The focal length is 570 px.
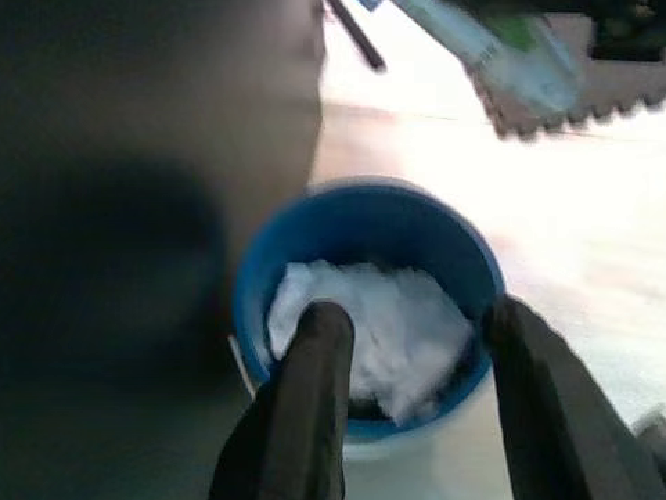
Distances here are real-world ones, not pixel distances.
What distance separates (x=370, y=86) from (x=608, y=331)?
1.834ft

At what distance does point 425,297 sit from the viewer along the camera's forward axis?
0.690m

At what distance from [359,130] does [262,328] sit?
0.445m

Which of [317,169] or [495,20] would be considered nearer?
[495,20]

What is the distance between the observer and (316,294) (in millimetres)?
678

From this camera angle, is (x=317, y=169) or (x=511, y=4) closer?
(x=511, y=4)

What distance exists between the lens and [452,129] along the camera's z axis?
3.081ft

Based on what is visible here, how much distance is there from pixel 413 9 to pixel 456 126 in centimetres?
71.5

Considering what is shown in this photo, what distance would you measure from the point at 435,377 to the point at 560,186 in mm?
422

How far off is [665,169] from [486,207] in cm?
31.5

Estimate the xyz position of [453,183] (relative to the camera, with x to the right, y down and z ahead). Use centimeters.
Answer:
(19.2, -10.6, 88.7)

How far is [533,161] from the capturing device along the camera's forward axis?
90.2cm

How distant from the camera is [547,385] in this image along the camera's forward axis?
0.246 ft

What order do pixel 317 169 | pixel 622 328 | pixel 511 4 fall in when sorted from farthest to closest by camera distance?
pixel 317 169, pixel 622 328, pixel 511 4

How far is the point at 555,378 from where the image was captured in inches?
2.96

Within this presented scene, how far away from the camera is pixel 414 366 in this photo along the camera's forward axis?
658mm

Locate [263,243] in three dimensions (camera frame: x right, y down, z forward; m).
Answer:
(-0.070, -0.007, 0.584)

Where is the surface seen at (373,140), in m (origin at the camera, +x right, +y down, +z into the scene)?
(0.067, -0.181, 0.929)

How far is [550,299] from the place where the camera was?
785 mm

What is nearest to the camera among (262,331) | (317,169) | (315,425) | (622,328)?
(315,425)

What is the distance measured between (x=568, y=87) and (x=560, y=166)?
685 millimetres

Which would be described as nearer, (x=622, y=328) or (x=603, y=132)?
(x=622, y=328)

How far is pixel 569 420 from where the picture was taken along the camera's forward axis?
0.069m
